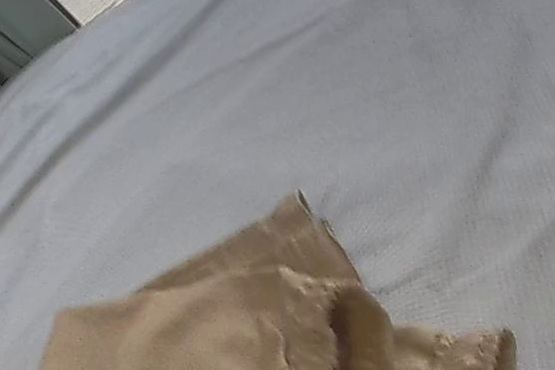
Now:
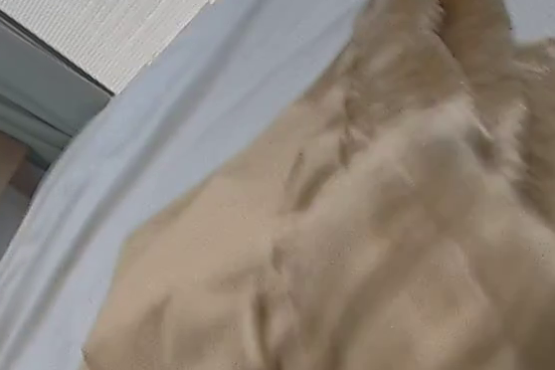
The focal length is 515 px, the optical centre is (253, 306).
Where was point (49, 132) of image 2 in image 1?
[10, 48]
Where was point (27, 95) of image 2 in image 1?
out of view
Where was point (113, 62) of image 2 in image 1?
out of view
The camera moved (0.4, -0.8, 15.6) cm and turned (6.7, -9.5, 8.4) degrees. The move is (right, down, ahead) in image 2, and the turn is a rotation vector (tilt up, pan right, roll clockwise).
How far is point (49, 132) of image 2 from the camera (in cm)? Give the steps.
Same point in image 1: (10, 48)
Lens distortion: too large to triangulate
Depth by eye ≈ 119.0 cm
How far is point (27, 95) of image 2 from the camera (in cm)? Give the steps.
Same point in image 1: out of view, so can't triangulate
Depth by eye ≈ 110.6 cm
